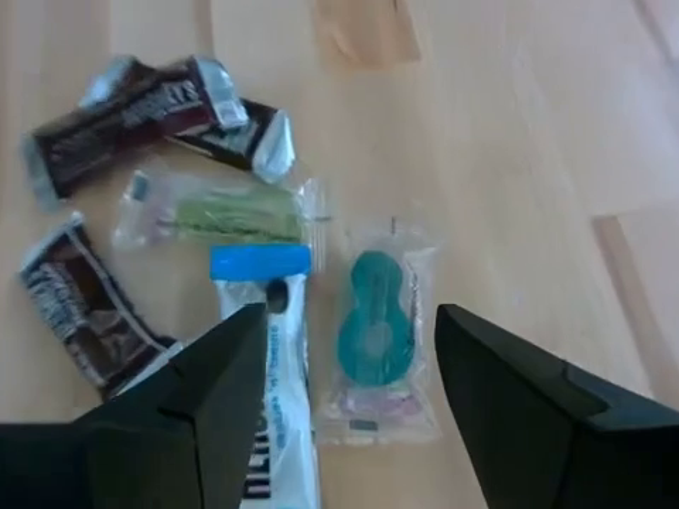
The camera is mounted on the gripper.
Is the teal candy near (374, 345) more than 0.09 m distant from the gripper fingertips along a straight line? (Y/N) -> N
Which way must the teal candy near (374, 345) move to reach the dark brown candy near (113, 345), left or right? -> left
